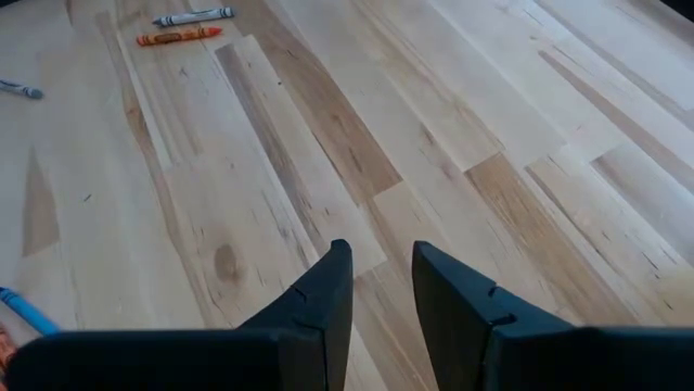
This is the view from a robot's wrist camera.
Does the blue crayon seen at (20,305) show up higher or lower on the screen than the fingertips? Lower
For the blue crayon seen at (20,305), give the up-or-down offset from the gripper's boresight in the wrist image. 0.114 m down
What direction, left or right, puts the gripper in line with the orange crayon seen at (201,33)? Left
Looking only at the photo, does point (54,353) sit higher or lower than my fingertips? Lower
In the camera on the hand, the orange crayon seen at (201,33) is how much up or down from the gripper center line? 0.086 m up
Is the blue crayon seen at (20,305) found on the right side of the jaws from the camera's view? No
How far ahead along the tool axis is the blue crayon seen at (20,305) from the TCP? 0.120 m
